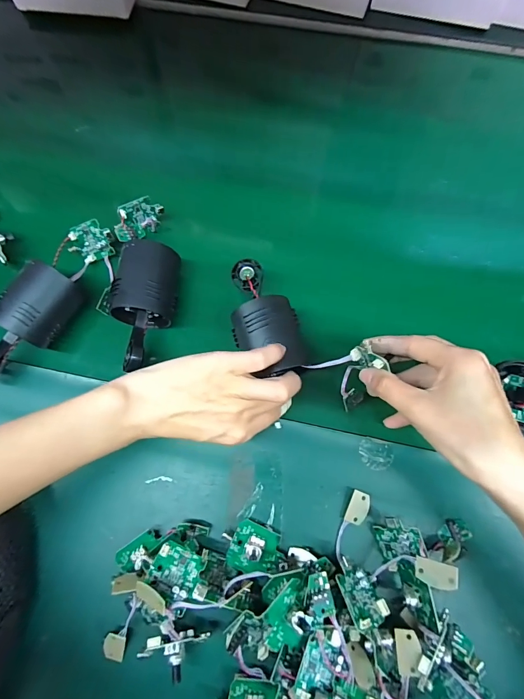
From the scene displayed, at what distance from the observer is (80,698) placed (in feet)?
0.848

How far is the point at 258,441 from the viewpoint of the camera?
0.303 meters

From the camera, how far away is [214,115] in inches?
24.46

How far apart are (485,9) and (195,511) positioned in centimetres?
65.0

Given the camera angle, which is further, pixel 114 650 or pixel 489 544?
pixel 489 544

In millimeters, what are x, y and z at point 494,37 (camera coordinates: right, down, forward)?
(296, -398, 463)

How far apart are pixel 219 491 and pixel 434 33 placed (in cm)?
62.0

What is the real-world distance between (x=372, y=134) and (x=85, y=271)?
1.725 ft

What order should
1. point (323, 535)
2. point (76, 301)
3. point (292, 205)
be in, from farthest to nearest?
point (292, 205)
point (76, 301)
point (323, 535)

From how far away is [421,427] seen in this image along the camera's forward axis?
230 mm

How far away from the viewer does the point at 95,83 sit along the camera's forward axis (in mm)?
552

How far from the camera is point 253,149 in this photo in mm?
669

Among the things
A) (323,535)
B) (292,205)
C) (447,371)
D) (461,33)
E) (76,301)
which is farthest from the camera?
(292,205)

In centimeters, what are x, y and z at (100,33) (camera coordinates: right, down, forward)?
(-22.8, -44.4, 49.5)

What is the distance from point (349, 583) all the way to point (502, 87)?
0.679 metres

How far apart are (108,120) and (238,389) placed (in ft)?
1.995

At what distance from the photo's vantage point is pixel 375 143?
2.022 feet

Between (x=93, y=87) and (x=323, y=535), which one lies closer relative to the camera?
(x=323, y=535)

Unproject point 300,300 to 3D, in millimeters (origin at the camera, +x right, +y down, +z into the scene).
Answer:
(97, -125, 899)

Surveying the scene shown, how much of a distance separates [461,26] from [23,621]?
77.4cm

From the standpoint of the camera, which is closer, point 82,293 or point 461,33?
point 82,293

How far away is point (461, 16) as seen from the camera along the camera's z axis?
0.448 metres

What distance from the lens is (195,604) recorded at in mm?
227
